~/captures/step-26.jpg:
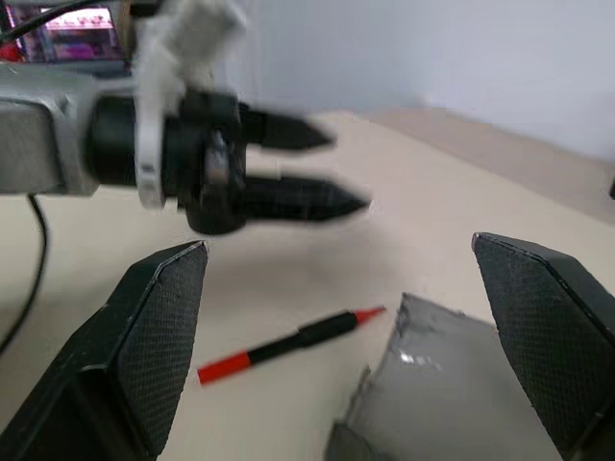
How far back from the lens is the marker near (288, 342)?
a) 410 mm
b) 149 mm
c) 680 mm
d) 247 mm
d) 247 mm

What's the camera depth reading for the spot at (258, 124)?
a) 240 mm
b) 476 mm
a) 240 mm

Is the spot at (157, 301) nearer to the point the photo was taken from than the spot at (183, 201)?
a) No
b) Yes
b) Yes

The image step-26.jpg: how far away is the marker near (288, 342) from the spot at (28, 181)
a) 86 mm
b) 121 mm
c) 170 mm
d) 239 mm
c) 170 mm

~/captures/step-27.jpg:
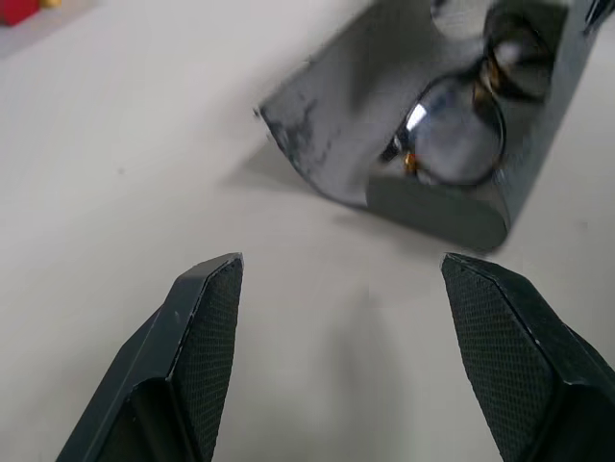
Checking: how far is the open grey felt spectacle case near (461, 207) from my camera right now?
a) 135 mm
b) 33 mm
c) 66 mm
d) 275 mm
a) 135 mm

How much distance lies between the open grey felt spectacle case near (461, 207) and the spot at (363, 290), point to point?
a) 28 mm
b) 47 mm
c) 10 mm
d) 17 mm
b) 47 mm

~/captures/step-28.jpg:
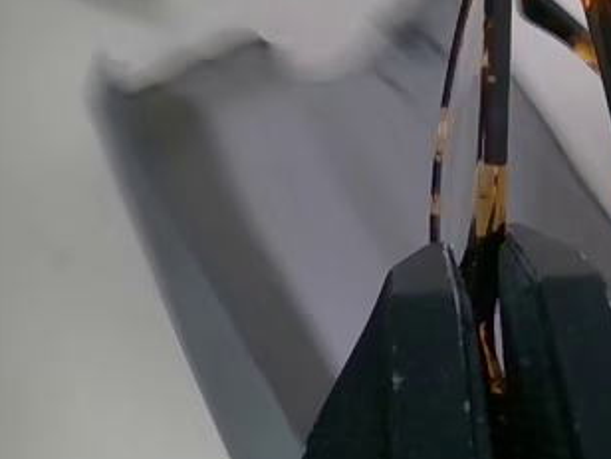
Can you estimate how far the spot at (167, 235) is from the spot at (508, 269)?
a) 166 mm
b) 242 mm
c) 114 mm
a) 166 mm

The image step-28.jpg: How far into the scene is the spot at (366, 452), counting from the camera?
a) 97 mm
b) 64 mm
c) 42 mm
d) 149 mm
b) 64 mm

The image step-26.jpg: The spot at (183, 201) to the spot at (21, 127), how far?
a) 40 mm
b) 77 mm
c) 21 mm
b) 77 mm

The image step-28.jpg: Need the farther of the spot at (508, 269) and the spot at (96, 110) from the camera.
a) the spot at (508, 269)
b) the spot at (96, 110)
b) the spot at (96, 110)

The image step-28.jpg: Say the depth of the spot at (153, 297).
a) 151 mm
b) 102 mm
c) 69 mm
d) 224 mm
d) 224 mm

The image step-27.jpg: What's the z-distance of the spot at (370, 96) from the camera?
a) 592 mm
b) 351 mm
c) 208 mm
c) 208 mm

